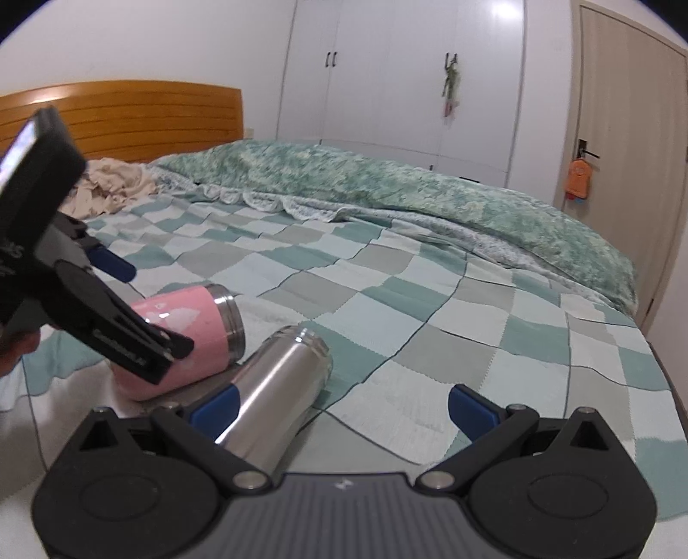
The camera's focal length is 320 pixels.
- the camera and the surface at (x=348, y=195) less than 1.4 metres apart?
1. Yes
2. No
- 1. Yes
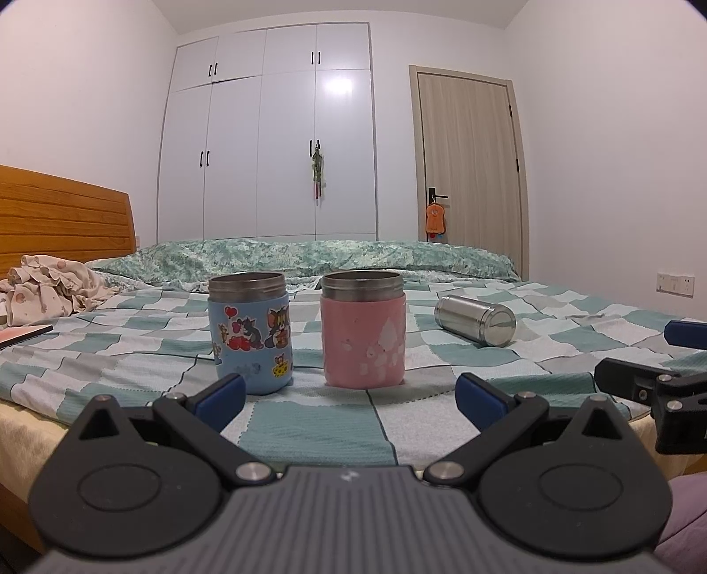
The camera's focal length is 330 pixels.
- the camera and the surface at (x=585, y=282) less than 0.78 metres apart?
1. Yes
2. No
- 2. No
